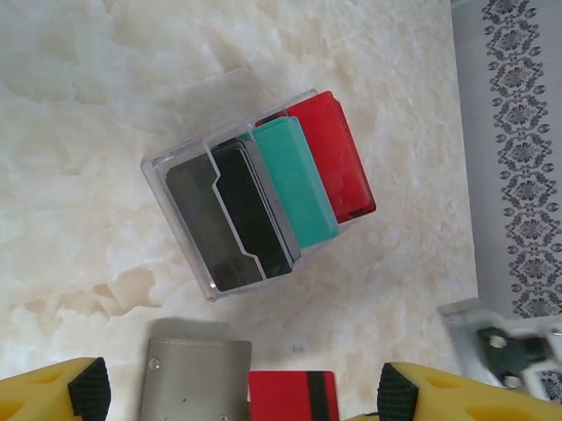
How long is a straight line from the fingertips to the red credit card at (x=294, y=407)?
approx. 0.159 meters
How long is a straight line from the fingertips to the grey card holder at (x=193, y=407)?
approx. 0.173 meters
